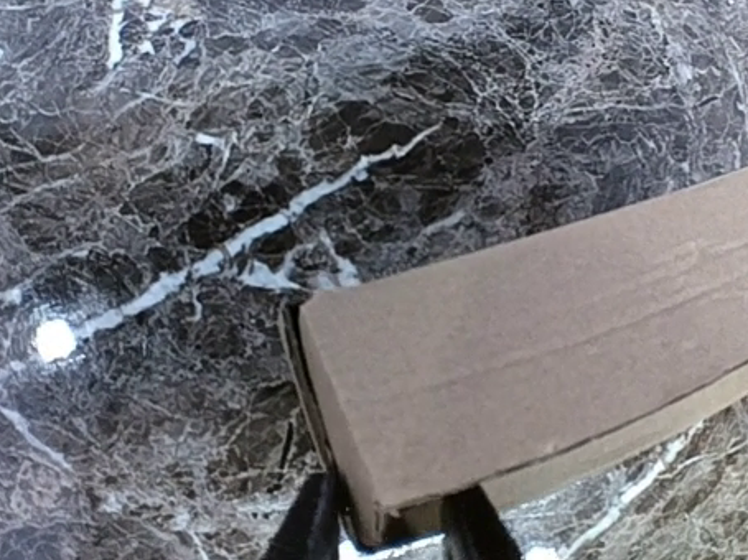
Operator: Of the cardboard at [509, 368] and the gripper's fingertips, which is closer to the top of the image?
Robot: The cardboard at [509, 368] is closer to the top edge than the gripper's fingertips.
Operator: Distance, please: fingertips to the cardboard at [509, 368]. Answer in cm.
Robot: Distance is 3.1 cm.
